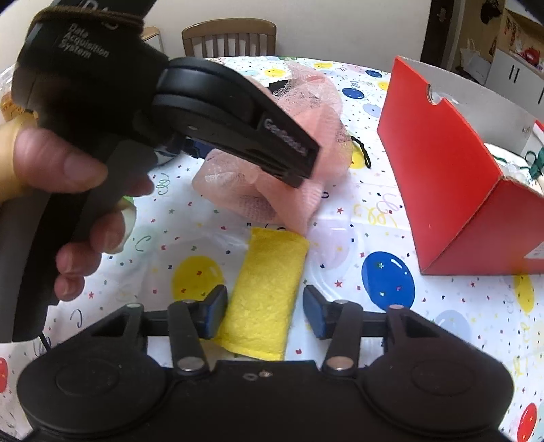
How far from the folded yellow cloth @ (265, 292) is point (417, 111) (centimetres)? A rough figure will do. Reply in plain English.
Answer:
Somewhere around 20 centimeters.
What's the camera depth reading for the folded yellow cloth @ (265, 292) (centimetres)? A rough figure will do. Reply in plain English.
Answer:
15 centimeters or so.
Distance from camera: which is greater, point (417, 111) or point (184, 134)? Reply in plain English.
Answer:
Point (417, 111) sits farther back.
Tell me whether point (68, 184) is closer to the camera than the red box @ (442, 170). Yes or no?
Answer:
Yes
Report the depth difference of point (181, 49) with respect to point (136, 174). (in centimetres) A rough figure will do. Reply in plain English.
Answer:
Looks like 85 centimeters.
Depth to point (249, 301), please. (in centimetres) A rough figure will do. Reply in plain English.
Answer:
Maybe 15 centimeters.
